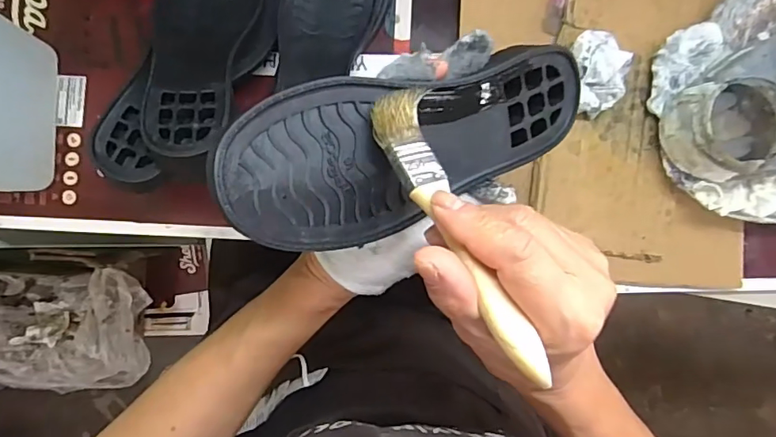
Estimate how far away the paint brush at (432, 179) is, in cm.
22.3
